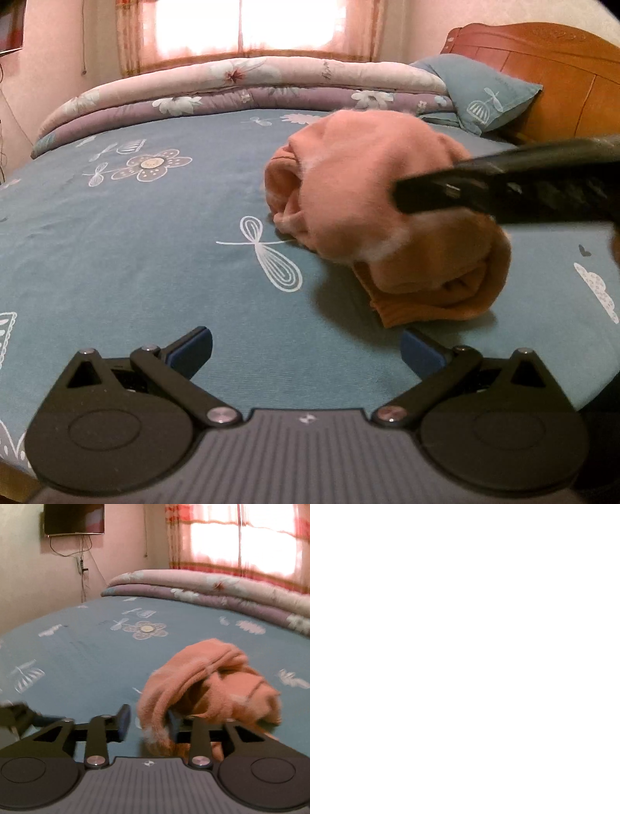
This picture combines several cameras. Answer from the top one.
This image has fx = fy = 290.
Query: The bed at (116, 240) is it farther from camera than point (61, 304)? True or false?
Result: True.
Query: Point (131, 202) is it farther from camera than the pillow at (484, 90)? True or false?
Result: False.
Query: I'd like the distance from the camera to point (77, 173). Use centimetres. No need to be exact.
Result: That's 50 cm.
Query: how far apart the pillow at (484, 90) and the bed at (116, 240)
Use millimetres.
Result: Best guess: 1250 mm.
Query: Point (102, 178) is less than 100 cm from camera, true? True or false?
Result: True.
